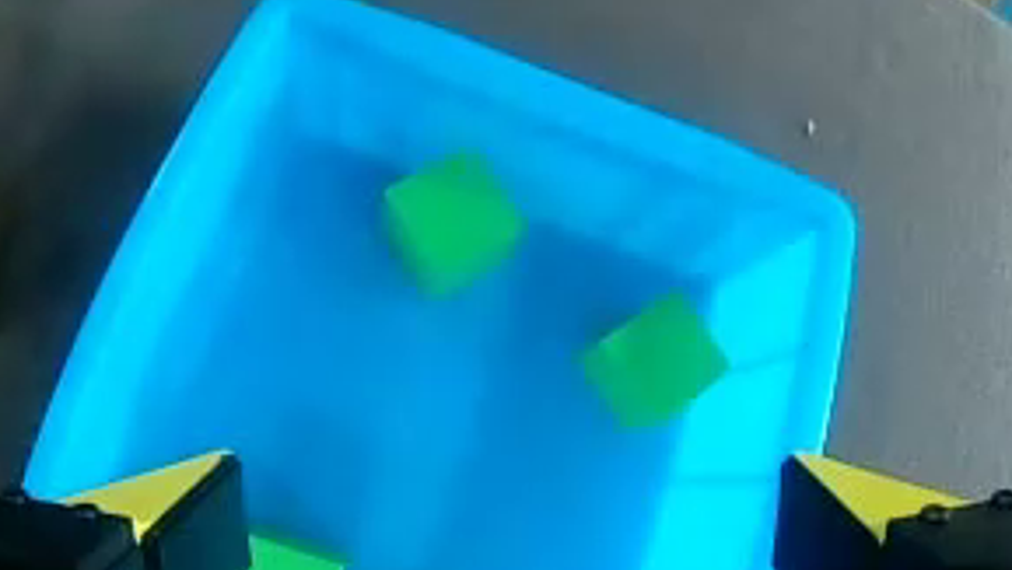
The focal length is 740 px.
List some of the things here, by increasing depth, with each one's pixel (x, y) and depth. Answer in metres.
green cube: [663, 358], 0.201 m
green cube: [449, 222], 0.205 m

